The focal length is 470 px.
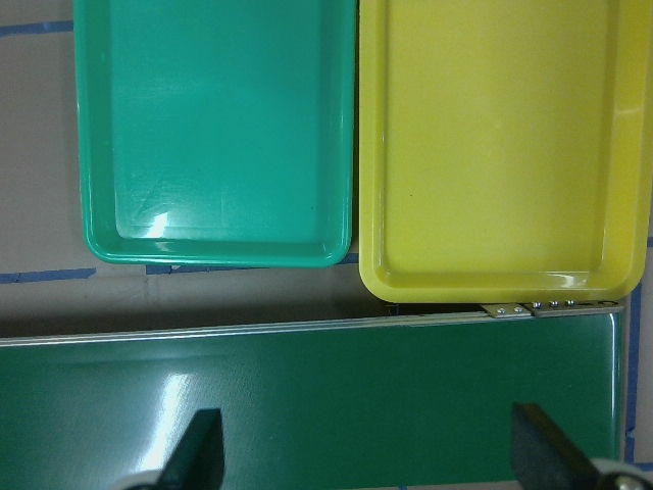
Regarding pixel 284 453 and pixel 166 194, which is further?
pixel 166 194

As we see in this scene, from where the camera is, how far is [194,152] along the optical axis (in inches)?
18.07

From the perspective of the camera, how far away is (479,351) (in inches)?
16.03

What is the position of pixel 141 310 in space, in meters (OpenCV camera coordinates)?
(-0.196, 0.071, 0.483)

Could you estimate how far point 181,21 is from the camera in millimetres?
443

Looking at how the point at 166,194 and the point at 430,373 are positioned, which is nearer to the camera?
the point at 430,373

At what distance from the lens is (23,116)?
18.12 inches

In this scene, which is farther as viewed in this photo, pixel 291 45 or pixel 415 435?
pixel 291 45

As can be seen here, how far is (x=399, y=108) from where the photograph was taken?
0.449m

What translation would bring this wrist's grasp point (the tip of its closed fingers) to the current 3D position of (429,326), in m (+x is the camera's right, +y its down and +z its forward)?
(0.072, 0.012, 0.246)

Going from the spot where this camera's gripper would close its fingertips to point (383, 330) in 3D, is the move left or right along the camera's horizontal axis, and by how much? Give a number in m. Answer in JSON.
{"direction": "right", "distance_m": 0.033}

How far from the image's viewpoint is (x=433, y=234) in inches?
18.28

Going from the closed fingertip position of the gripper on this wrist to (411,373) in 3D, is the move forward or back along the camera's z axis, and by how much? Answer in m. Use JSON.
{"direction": "forward", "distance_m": 0.251}

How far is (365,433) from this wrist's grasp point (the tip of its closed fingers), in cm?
28.2

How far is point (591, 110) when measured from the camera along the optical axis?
0.447 m

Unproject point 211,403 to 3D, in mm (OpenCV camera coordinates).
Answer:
(-107, 144, 420)

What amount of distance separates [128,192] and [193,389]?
7.91 inches

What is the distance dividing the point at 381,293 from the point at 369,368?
7.1 cm

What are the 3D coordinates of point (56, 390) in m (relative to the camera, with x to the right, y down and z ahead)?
(-0.247, 0.133, 0.420)

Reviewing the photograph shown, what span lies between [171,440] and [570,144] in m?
0.463

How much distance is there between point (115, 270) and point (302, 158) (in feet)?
0.724

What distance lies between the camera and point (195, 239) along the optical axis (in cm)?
47.0

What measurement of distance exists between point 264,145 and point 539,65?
27.0cm

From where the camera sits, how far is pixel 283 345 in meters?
0.410

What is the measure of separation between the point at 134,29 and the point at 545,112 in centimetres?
39.7
